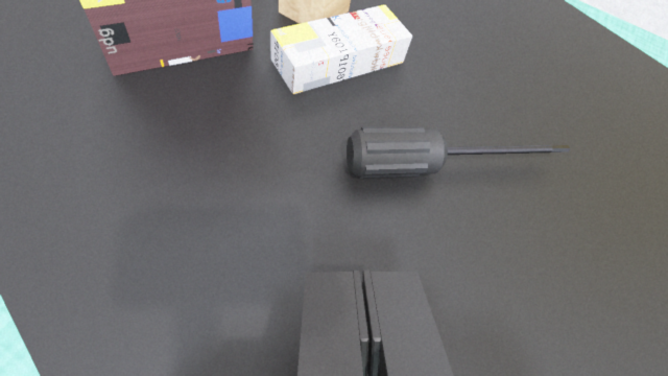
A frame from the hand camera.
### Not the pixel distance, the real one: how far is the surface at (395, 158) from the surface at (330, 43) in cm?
7.3

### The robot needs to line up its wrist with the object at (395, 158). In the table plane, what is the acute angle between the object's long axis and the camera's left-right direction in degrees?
7

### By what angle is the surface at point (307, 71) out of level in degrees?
90

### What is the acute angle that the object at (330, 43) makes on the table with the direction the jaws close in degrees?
28

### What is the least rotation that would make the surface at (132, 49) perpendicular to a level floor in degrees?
0

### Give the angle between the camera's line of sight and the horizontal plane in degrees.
58

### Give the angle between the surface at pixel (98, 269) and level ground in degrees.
0

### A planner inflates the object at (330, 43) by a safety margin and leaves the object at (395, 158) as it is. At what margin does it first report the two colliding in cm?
4.1

